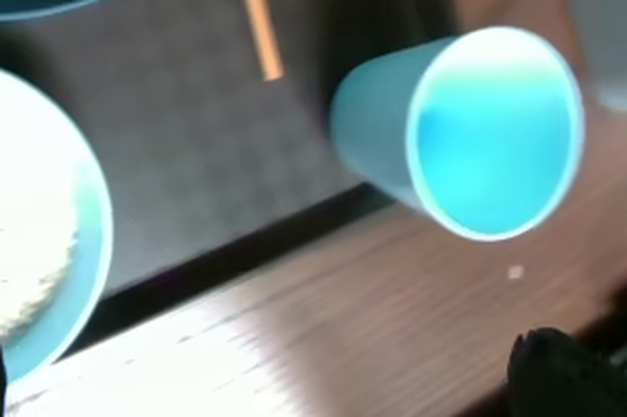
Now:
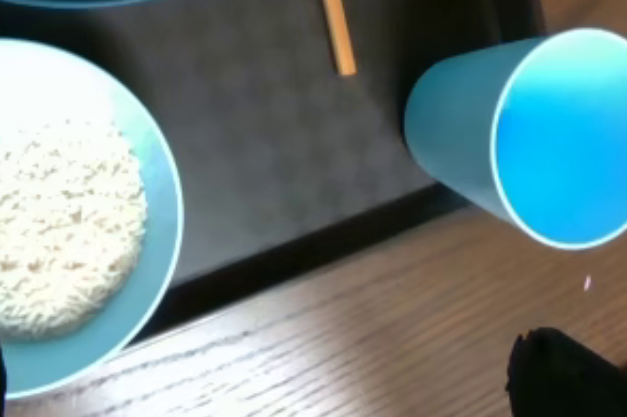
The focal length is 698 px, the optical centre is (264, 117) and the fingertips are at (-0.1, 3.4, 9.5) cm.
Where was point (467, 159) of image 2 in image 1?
[388, 158]
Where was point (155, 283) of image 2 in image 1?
[85, 294]
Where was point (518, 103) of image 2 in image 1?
[436, 103]
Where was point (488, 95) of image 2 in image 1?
[404, 96]
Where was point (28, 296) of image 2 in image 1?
out of view
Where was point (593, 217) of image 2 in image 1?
[511, 208]
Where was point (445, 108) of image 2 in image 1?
[367, 109]
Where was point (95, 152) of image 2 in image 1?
[20, 166]
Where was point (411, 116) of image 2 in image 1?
[337, 117]
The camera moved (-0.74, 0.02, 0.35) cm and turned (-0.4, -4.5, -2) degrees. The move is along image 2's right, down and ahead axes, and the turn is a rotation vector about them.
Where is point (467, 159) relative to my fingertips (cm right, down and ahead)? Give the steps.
Same point in image 1: (388, 158)
Lens distortion: small
With the camera's turn undone = (388, 158) rotated by (0.4, 4.5, 2) degrees = (444, 159)
Parallax in x = 444 - 467 = -23 px
Pixels from centre = 444 - 264 = 180 px
Depth = (focal length · move right - pixels from centre · move ahead) / parallax = (698 · (-0.74) - 180 · 0.35) / (-23) = (-516.52 - 63) / (-23) = -579.52 / (-23) = 25.2 cm
Right of the camera = (x - centre x) · depth / focal length = (467 - 264) · 25.2 / 698 = 7.3 cm
Down from the camera = (y - centre y) · depth / focal length = (159 - 117) · 25.2 / 698 = 1.5 cm
Offset = (right, down, depth) - fingertips = (7.3, 1.5, 25.2) - (-0.1, 3.4, 9.5) = (7.4, -1.9, 15.7) cm
Between the fingers? no
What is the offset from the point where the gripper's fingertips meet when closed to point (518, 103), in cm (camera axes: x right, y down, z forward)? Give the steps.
Same point in image 1: (436, 103)
Lens distortion: small, but the point shifts too little to triangulate reliably
Depth ≈ 30.2 cm
Right of the camera = (x - centre x) · depth / focal length = (518 - 264) · 30.2 / 698 = 11.0 cm
Down from the camera = (y - centre y) · depth / focal length = (103 - 117) · 30.2 / 698 = -0.6 cm
Offset = (right, down, depth) - fingertips = (11.0, -0.6, 30.2) - (-0.1, 3.4, 9.5) = (11.1, -4.0, 20.7) cm
Between the fingers? no
